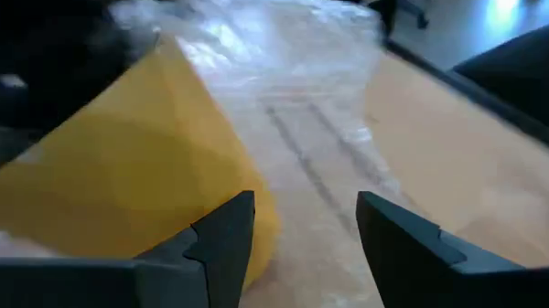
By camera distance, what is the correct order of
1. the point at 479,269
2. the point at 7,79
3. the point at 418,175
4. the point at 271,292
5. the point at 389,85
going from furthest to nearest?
1. the point at 389,85
2. the point at 418,175
3. the point at 271,292
4. the point at 7,79
5. the point at 479,269

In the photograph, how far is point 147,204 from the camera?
9.1cm

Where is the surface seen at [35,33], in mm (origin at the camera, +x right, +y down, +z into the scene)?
(-70, -35, 87)

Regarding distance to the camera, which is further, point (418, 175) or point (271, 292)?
point (418, 175)

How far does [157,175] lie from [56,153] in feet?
0.083

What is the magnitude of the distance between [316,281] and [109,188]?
11.2 centimetres

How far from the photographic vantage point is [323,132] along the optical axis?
0.738 ft

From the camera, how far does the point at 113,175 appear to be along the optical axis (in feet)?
0.272

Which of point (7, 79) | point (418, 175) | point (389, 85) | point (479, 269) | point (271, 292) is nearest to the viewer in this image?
point (479, 269)

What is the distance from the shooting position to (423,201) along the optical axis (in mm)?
175

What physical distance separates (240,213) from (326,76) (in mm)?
214

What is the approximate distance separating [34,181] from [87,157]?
1.5 centimetres

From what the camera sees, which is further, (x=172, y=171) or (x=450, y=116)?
(x=450, y=116)

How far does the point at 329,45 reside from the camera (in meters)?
0.305

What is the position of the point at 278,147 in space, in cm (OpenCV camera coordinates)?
(0.3, -0.5, 22.0)

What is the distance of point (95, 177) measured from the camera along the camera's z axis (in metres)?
0.082

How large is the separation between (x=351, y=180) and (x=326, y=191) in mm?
19

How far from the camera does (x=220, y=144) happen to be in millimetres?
99

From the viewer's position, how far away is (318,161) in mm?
206

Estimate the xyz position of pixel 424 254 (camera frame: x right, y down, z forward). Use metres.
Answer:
(0.033, 0.022, 0.065)

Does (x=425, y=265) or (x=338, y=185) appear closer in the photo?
(x=425, y=265)

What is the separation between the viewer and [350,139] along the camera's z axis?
0.709 ft

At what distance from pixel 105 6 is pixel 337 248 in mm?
149
